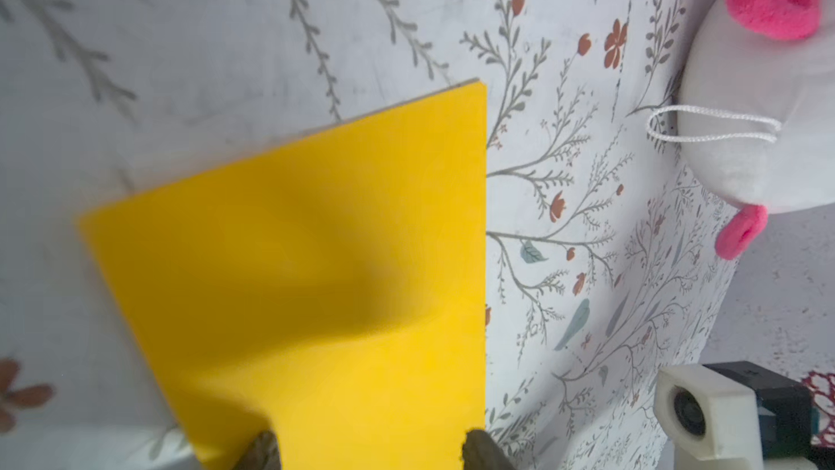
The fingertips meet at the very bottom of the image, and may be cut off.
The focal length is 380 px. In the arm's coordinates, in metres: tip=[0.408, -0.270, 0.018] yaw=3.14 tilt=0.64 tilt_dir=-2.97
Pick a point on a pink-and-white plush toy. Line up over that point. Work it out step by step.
Pink-and-white plush toy: at (819, 90)
Going straight down, the gripper lands at: (336, 411)
Offset right in the picture ≈ 0.173 m
Offset up in the picture ≈ 0.077 m
Picture right, in the arm's axes = (cos(yaw), sin(yaw)) = (cos(3.14), sin(3.14)) = (-1.000, 0.002)
Picture up, in the arm's axes = (-sin(yaw), cos(yaw)) = (-0.002, -1.000)
Move = offset right × picture right + offset up × picture up = 0.173 × (-1.000, 0.002) + 0.077 × (-0.002, -1.000) = (-0.173, -0.077) m
Target = tip + move = (0.408, -0.270) + (-0.173, -0.077) = (0.235, -0.347) m
Length of the move = √((-0.173)² + (-0.077)²) = 0.189 m
Lined up to begin with (within 0.02 m)? 0.189 ≥ 0.02, so no
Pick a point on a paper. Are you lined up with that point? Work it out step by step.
Paper: at (323, 261)
Going straight down, the gripper lands at: (336, 411)
Offset right in the picture ≈ -0.002 m
Offset up in the picture ≈ 0.043 m
Picture right, in the arm's axes = (cos(yaw), sin(yaw)) = (cos(3.14), sin(3.14)) = (-1.000, 0.002)
Picture up, in the arm's axes = (-sin(yaw), cos(yaw)) = (-0.002, -1.000)
Move = offset right × picture right + offset up × picture up = -0.002 × (-1.000, 0.002) + 0.043 × (-0.002, -1.000) = (0.002, -0.043) m
Target = tip + move = (0.408, -0.270) + (0.002, -0.043) = (0.410, -0.313) m
Length of the move = √(0.002² + (-0.043)²) = 0.043 m
Lined up (within 0.02 m)? 0.043 ≥ 0.02, so no
